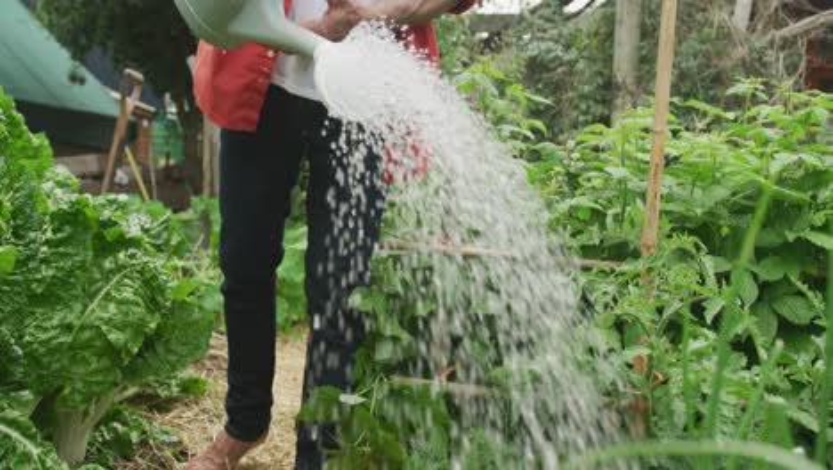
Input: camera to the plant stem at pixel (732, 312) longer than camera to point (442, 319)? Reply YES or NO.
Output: NO.
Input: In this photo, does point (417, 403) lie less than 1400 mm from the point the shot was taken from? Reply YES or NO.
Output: NO.
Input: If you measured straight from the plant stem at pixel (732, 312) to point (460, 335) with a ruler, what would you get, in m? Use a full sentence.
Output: The vector from the plant stem at pixel (732, 312) to point (460, 335) has a length of 1.117 m.
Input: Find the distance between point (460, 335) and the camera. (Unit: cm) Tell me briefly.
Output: In camera coordinates, point (460, 335) has a depth of 316.6 cm.
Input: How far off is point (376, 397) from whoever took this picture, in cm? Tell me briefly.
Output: Point (376, 397) has a depth from the camera of 308.1 cm.
